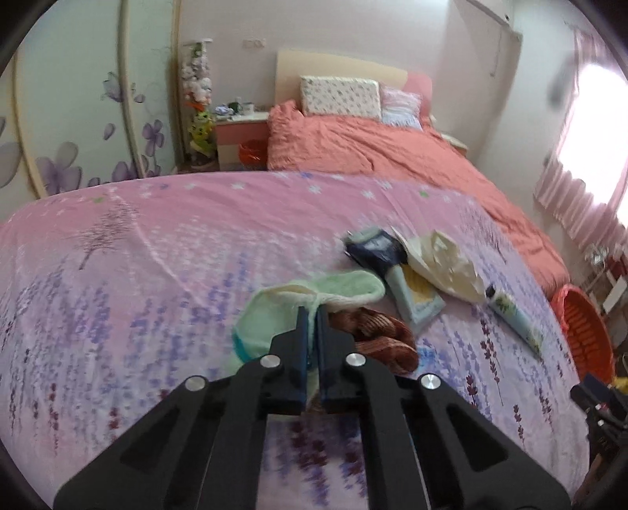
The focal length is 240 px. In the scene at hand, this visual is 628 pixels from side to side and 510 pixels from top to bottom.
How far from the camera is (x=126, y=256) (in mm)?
214

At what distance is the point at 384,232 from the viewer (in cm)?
25.0

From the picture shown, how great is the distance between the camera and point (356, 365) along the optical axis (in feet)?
0.243

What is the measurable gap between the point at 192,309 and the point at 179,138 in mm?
2231

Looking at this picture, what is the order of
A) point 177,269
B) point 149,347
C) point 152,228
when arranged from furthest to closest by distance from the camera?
point 152,228
point 177,269
point 149,347

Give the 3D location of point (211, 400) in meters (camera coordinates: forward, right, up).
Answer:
(0.062, -0.032, -0.046)

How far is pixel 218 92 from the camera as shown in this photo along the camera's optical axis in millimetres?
1614

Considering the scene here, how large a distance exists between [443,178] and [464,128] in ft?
5.985

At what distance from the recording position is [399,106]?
5.710 feet

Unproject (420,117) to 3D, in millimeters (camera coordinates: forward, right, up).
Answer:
(1882, 1035, 1344)

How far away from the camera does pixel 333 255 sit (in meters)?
0.247

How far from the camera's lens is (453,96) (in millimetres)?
1847

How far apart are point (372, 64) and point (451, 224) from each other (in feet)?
6.813

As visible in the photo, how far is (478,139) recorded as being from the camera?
2.224 meters

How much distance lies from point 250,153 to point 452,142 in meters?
1.894

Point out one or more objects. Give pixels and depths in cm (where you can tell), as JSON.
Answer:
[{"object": "nightstand", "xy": [239, 133], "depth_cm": 162.1}, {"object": "light blue pack", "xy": [416, 298], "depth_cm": 19.2}, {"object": "lavender-print sheet", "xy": [137, 294], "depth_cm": 18.4}, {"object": "floral wardrobe", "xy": [70, 117]}, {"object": "crumpled cream bag", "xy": [443, 263], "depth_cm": 20.3}, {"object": "dark blue packet", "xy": [376, 247], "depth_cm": 22.0}]

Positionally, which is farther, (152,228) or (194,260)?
(152,228)

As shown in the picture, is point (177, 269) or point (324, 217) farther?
point (324, 217)
